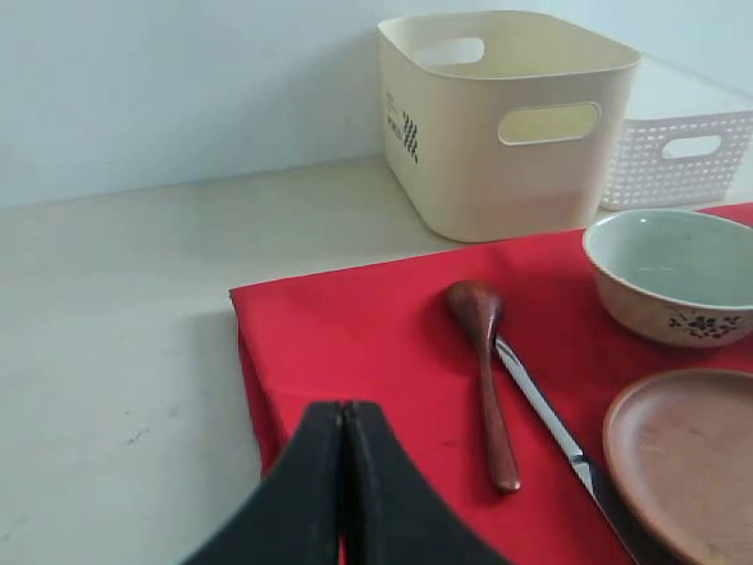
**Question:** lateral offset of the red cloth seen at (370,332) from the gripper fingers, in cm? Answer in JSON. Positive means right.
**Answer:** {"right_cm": 2}

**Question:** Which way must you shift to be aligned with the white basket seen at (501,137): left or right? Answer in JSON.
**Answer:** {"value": "right"}

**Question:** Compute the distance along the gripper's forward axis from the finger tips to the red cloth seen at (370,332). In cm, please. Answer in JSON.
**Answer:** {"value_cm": 28}

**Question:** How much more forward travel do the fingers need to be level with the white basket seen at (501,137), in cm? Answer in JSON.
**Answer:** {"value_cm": 38}

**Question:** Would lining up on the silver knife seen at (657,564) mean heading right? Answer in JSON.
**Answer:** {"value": true}

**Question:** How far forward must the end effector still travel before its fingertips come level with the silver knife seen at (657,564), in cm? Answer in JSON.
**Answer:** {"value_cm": 11}

